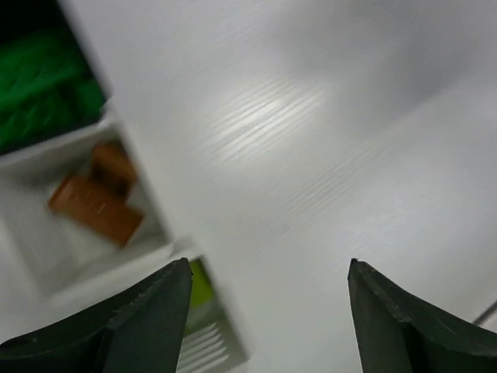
> my fingertips and the white bin at [33, 253]: how far apart? (Unit: millimetres)
Close to 156 millimetres.
> How far ahead of the fingertips is the black bin at [3, 3], measured along the gripper's pointing direction? (Unit: millimetres)
147 millimetres ahead.
> do i go right to grab the black bin at [3, 3]? Return a boolean.
False
